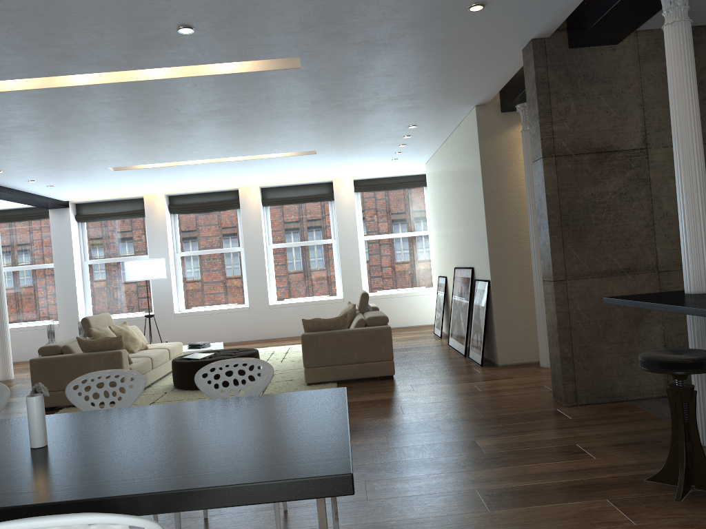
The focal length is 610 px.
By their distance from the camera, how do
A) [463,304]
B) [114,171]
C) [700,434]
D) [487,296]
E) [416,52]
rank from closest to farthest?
[700,434]
[416,52]
[487,296]
[463,304]
[114,171]

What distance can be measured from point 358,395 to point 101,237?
8.15m

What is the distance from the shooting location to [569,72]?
496 cm

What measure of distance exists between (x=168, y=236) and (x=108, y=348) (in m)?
5.42

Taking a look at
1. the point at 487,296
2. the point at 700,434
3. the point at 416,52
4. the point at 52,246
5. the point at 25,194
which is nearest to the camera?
the point at 700,434

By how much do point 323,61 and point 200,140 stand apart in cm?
300

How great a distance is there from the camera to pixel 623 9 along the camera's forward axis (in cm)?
424

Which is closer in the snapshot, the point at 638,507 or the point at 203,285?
the point at 638,507

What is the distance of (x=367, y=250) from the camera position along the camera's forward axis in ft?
40.3

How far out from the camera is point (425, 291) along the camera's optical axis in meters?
12.0

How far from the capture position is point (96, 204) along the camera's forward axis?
12.1 m

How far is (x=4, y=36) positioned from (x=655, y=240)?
5019mm

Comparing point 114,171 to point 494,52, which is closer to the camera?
point 494,52

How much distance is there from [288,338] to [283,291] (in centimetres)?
102

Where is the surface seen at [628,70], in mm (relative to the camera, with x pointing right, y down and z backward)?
(2239, -1578, -4971)

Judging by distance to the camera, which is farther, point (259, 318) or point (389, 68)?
point (259, 318)

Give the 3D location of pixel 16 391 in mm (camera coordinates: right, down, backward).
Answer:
(-4536, 1713, -8234)

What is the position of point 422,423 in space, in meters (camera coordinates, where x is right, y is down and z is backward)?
(0.55, 1.26, -4.82)

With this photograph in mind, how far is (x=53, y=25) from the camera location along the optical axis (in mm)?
3926

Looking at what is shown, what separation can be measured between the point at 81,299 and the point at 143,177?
3627mm

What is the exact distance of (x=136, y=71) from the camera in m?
5.14

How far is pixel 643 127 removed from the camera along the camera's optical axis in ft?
16.3

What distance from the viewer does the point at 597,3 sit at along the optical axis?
4.39m
